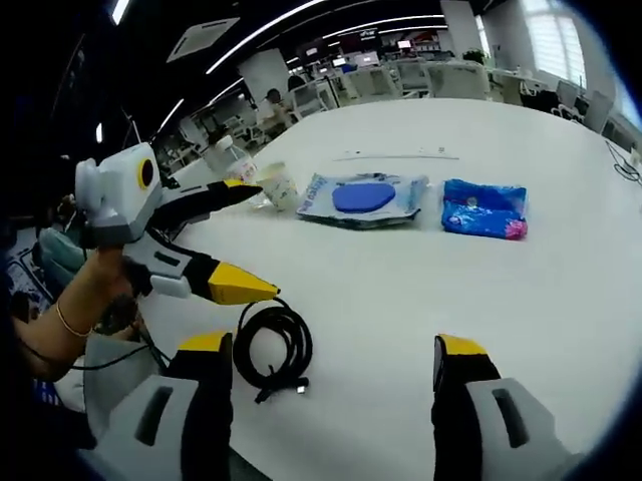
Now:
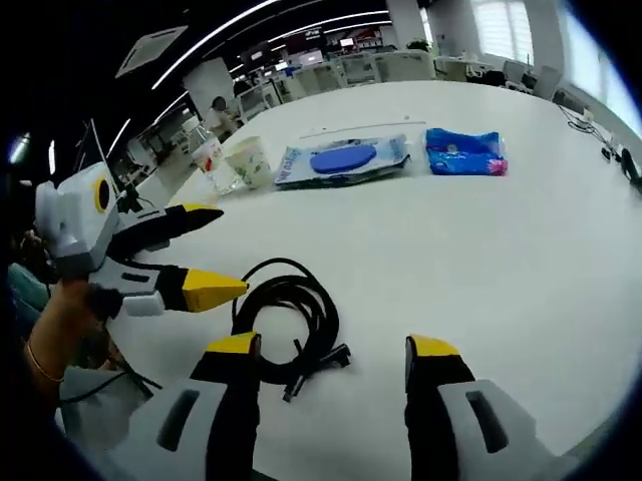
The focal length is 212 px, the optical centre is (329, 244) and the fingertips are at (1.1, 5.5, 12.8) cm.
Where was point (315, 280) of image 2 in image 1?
[297, 319]
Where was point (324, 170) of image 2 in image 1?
[341, 209]
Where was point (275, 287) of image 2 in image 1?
[270, 315]
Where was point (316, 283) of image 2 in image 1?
[299, 321]
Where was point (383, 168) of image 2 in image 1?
[393, 219]
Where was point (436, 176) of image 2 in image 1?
[448, 234]
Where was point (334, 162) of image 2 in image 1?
[352, 201]
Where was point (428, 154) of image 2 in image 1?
[444, 207]
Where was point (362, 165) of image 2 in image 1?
[377, 209]
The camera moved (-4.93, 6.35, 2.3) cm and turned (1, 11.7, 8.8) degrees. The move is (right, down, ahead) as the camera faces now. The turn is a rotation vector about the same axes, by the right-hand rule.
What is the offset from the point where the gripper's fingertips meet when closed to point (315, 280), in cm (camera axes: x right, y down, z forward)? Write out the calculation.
Same point in image 1: (297, 319)
Lens distortion: too large to triangulate
Depth ≈ 17.8 cm
Right of the camera = (x - centre x) · depth / focal length = (315 - 329) · 17.8 / 212 = -1.2 cm
Down from the camera = (y - centre y) · depth / focal length = (280 - 244) · 17.8 / 212 = 3.0 cm
From the fingertips = (right, down, depth) - fingertips = (-1.2, 3.0, 17.8) - (1.1, 5.5, 12.8) = (-2.3, -2.5, 5.0) cm
Between the fingers? no
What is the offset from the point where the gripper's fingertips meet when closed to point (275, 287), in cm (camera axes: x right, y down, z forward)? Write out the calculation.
Same point in image 1: (270, 315)
Lens distortion: too large to triangulate
Depth ≈ 20.6 cm
Right of the camera ≈ -5.5 cm
Down from the camera ≈ 4.3 cm
From the fingertips = (right, down, depth) - fingertips = (-5.5, 4.3, 20.6) - (1.1, 5.5, 12.8) = (-6.6, -1.2, 7.8) cm
Between the fingers? no
